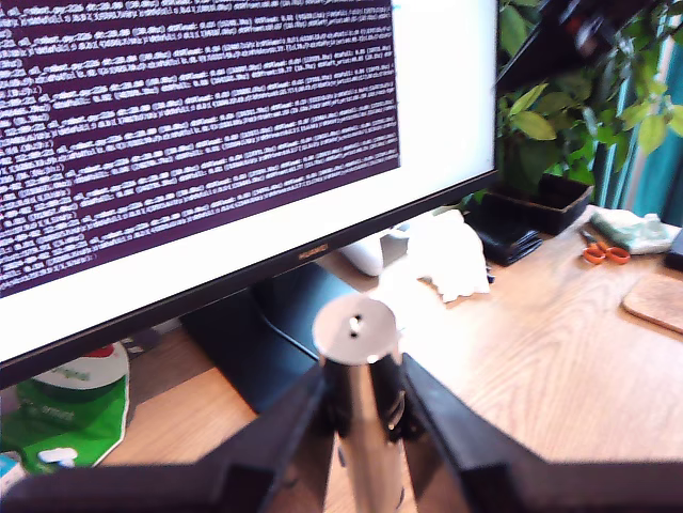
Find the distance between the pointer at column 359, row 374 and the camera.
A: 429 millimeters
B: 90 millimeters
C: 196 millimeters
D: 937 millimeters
B
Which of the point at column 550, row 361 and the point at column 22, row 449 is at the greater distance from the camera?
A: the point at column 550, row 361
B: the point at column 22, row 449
A
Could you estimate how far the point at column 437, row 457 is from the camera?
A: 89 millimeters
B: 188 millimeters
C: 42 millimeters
A
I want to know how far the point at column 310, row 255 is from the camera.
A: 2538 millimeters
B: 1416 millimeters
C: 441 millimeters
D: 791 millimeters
C
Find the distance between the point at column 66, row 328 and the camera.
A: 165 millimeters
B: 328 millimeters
B
